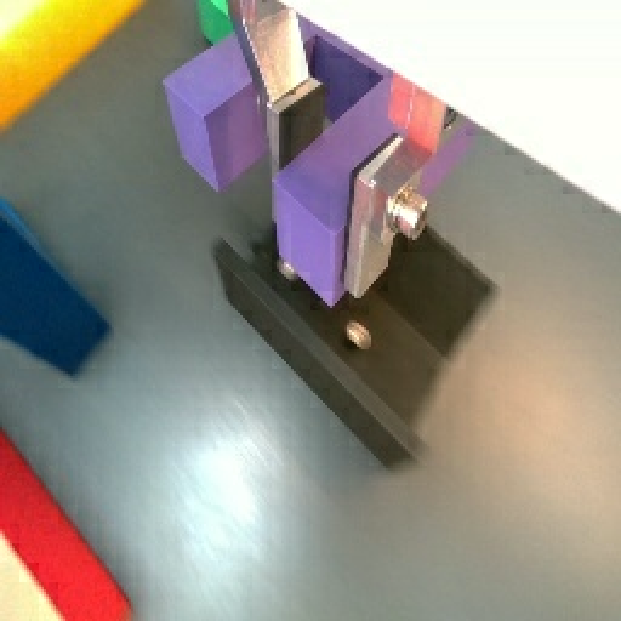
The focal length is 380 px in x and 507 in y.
Query: What's the length of the vector from pixel (112, 297) to the fixture at (352, 340)? Reply in plain English.
Result: Roughly 14.5 cm in a straight line.
Query: If you measured from the camera, would pixel (386, 479) or pixel (226, 236) be closer? Reply in plain English.
Result: Pixel (386, 479) is in front.
Query: Pixel (224, 141) — depth? Reply in plain English.
Result: Close to 17.8 cm.
Query: distance from camera to the fixture at (352, 340)? Reply in plain English.
Result: Approximately 21.4 cm.
Query: Seen from the camera, which is farther off, pixel (95, 158) or pixel (59, 585)? Reply in plain English.
Result: Pixel (95, 158) sits farther back.
Query: Between pixel (224, 141) and pixel (173, 268), how far is it? Reply in plain English.
Result: I'd say 8.1 cm.
